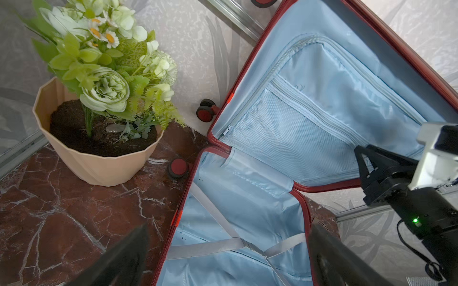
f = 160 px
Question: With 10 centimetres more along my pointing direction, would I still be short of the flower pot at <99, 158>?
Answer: yes

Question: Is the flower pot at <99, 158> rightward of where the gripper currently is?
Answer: no

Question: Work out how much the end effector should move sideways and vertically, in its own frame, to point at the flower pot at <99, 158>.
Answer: left: 20.3 centimetres, down: 4.8 centimetres

